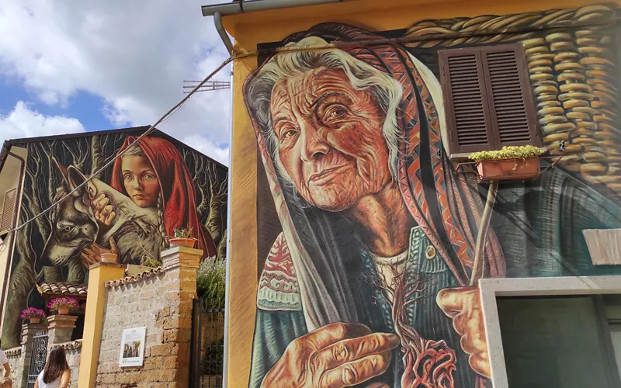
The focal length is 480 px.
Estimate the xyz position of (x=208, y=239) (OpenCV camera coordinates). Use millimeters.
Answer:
(-3600, 1601, 16906)

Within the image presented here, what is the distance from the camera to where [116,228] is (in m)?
15.2

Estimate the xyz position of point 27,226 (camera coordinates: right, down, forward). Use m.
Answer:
(-8.34, 0.95, 14.12)

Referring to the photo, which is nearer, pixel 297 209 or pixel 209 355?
pixel 297 209

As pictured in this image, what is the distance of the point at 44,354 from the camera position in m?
10.3

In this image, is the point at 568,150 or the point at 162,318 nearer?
the point at 568,150

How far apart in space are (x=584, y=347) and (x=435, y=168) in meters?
2.26

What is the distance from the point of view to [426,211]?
493 centimetres

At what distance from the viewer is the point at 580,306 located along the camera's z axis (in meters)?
4.82

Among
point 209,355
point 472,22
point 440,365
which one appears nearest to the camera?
point 440,365

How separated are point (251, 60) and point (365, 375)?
3.71 m

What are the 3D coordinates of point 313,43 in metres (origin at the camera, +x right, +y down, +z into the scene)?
(0.04, -1.78, 5.65)

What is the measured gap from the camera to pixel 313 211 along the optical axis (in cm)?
509

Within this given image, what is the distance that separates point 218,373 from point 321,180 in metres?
3.71

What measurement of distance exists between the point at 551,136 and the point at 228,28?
3875mm

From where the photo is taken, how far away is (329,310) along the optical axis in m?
4.73

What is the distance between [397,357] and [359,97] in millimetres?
2781

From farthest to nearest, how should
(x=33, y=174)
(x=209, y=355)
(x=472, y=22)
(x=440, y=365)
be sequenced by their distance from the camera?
(x=33, y=174) → (x=209, y=355) → (x=472, y=22) → (x=440, y=365)

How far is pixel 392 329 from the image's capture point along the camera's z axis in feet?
15.1

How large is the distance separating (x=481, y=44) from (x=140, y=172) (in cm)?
1320

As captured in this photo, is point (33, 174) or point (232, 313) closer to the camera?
point (232, 313)

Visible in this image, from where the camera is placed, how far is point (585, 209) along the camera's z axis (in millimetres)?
4781

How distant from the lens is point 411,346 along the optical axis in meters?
4.54
